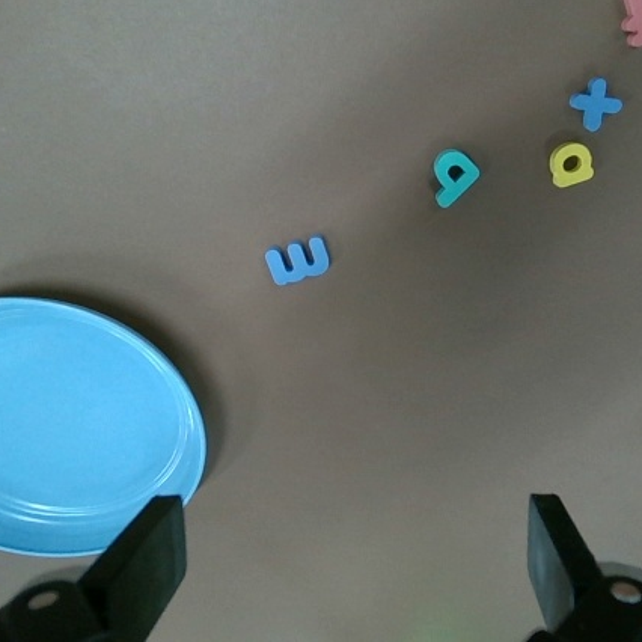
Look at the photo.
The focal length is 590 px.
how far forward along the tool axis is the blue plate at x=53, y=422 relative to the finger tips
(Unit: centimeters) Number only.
21.6
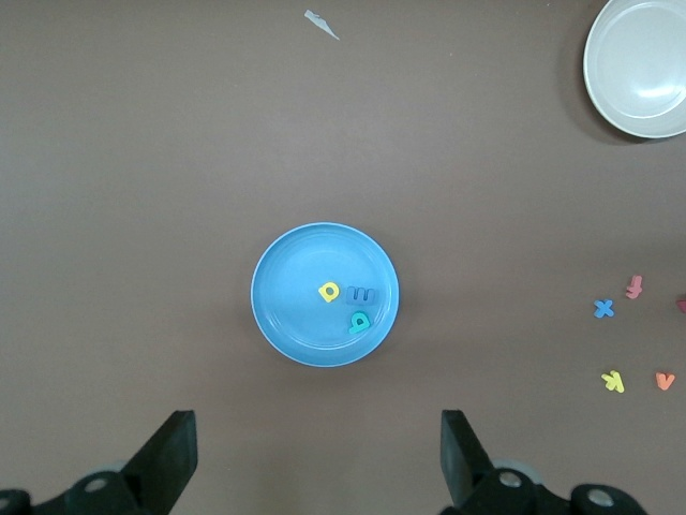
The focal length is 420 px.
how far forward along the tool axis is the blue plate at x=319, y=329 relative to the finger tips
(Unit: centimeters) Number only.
40.9
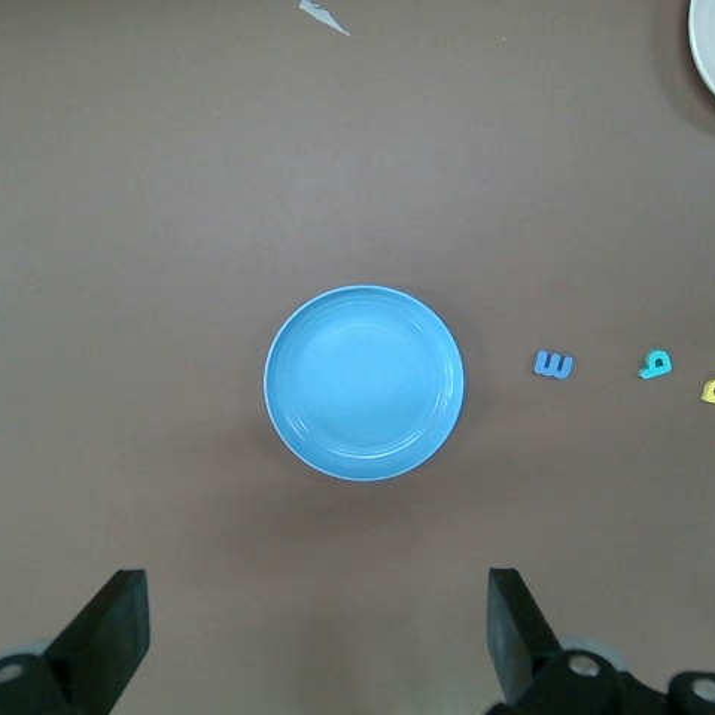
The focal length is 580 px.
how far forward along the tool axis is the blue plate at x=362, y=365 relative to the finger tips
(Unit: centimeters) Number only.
42.4
